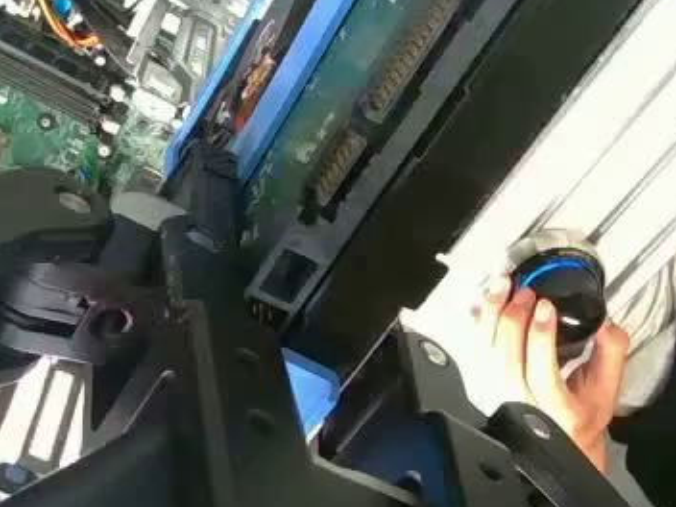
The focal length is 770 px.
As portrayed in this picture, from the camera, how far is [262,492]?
0.070 meters

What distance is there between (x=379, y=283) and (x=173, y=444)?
0.175ft

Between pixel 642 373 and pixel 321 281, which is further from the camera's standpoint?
pixel 642 373

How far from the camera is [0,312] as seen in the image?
9.9cm

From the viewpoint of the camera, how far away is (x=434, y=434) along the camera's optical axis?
3.92 inches

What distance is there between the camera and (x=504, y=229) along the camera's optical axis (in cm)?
54.4

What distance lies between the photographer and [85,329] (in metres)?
0.107

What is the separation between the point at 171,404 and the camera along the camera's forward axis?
0.084 meters

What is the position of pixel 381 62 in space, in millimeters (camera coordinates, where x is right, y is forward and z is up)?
(6, 113, 28)

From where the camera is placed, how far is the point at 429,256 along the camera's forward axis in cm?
12.2

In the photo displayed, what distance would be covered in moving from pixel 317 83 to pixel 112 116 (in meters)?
0.334

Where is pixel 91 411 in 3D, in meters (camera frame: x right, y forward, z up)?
(-0.035, 0.103, -0.022)

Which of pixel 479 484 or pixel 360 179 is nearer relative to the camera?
pixel 479 484

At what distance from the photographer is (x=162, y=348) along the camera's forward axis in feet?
0.314

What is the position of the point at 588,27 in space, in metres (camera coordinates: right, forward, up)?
(0.033, 0.107, 0.030)

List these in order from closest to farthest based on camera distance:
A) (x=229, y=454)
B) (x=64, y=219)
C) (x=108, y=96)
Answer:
(x=229, y=454)
(x=64, y=219)
(x=108, y=96)

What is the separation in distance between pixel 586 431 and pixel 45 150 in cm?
41.7

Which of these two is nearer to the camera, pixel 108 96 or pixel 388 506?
pixel 388 506

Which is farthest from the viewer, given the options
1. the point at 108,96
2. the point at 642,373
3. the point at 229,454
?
the point at 642,373

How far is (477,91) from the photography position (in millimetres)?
110

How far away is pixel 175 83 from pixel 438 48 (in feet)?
0.927

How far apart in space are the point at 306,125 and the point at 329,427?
5.1 centimetres

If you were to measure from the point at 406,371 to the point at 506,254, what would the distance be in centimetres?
44.5
